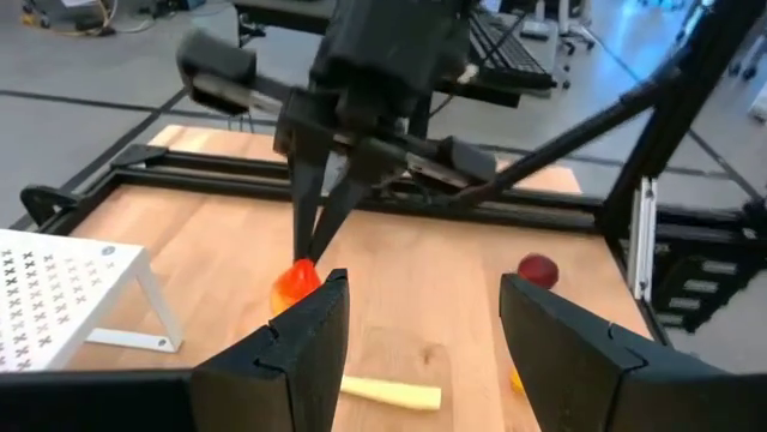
TCP to the white stand at column 66, row 282 along tool axis - 145 mm
left/right shift for the white stand at column 66, row 282 - 239 mm to the left
